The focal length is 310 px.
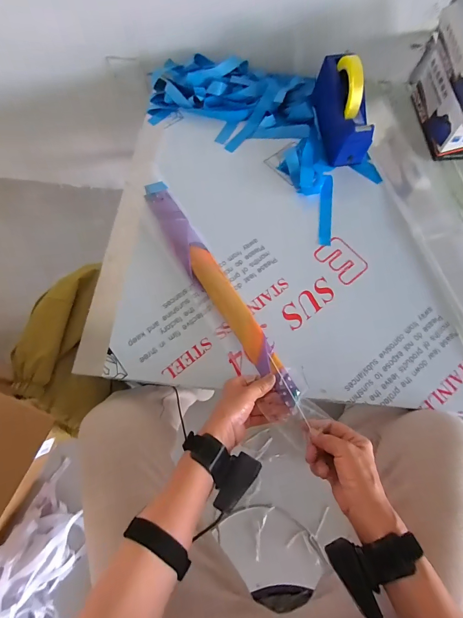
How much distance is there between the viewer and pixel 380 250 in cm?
61.8

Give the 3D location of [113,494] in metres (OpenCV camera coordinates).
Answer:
(-0.169, 0.264, 0.449)

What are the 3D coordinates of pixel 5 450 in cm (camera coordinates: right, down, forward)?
(-43.3, 27.2, 60.4)

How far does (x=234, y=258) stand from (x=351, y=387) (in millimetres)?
309

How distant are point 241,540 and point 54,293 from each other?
2.418 feet

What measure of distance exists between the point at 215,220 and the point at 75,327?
35.0 cm

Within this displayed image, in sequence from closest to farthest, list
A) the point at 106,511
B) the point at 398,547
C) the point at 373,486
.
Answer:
1. the point at 398,547
2. the point at 373,486
3. the point at 106,511

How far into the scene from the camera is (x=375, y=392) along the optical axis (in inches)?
20.31

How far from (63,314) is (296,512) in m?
0.754

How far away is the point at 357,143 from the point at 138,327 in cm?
55.6

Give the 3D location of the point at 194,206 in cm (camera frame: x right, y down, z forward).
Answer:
(-7.7, -21.1, 64.7)

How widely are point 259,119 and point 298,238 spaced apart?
316 mm

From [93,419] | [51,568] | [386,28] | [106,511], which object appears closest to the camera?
[106,511]

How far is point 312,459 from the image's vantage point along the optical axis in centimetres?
42.4

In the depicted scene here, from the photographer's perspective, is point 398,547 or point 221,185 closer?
point 398,547

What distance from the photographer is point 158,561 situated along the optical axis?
31.7cm

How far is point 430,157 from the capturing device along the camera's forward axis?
2.241 ft

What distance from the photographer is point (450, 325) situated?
0.546m

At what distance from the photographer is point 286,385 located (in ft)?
1.595

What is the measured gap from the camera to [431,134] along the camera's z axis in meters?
0.692

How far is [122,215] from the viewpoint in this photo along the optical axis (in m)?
0.628

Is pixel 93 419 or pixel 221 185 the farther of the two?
pixel 221 185
